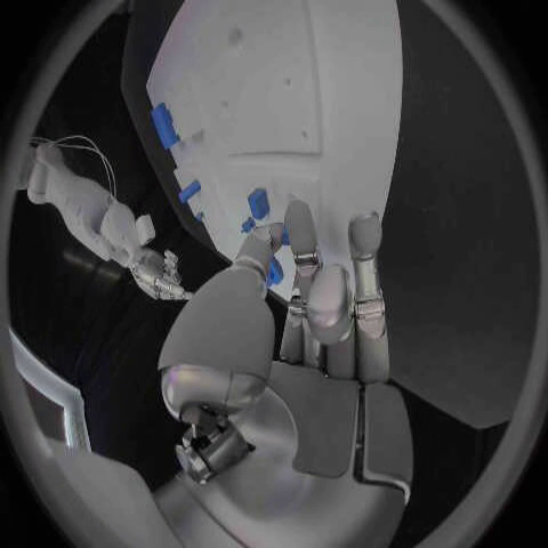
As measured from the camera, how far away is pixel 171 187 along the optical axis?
404 millimetres

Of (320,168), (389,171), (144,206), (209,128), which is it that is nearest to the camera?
(389,171)

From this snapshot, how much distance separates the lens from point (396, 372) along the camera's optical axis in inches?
8.41

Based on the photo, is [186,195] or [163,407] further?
[163,407]

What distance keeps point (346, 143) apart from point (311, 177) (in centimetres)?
3.6

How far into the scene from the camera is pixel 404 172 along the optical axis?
0.256 ft

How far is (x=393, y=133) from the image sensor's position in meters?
0.066

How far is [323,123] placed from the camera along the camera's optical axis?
0.088 m

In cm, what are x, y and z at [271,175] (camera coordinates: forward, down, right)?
(13.3, -7.4, -0.6)

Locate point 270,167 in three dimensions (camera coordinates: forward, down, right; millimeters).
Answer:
(135, -83, -7)

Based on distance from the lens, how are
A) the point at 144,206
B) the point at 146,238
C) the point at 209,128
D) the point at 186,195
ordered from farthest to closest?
the point at 144,206 → the point at 146,238 → the point at 186,195 → the point at 209,128

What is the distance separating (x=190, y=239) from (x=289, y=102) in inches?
50.65

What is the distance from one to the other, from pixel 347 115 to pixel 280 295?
27.6 centimetres

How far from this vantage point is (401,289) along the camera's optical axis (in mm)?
132

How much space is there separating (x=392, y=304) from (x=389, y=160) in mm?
129

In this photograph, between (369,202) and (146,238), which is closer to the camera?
(369,202)

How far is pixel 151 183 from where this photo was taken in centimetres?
78.2

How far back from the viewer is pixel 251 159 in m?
0.143

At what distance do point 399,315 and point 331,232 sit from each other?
120 millimetres

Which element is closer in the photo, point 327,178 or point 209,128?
point 327,178

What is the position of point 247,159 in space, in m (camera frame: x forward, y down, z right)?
(0.147, -0.099, -0.032)

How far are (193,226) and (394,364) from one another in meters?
0.625

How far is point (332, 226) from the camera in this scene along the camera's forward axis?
0.138 m
